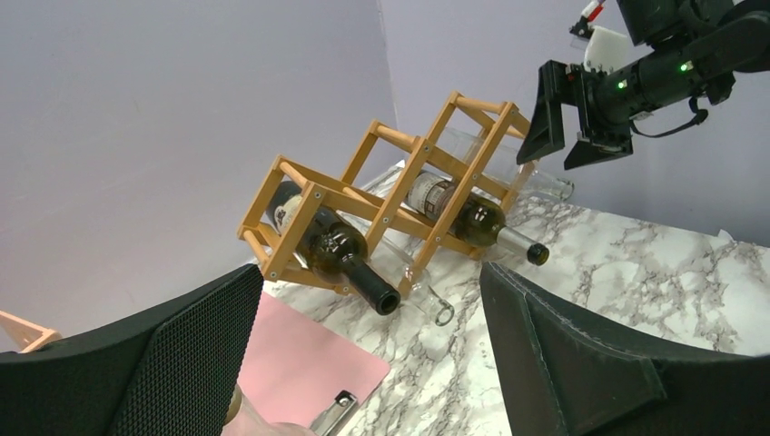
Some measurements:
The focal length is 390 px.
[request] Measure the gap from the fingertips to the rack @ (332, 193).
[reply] 31.7 cm
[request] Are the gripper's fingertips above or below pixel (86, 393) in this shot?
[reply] above
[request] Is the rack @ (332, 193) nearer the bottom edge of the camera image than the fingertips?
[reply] no
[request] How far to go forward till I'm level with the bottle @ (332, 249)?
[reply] 18.1 cm
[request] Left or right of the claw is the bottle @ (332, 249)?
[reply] left
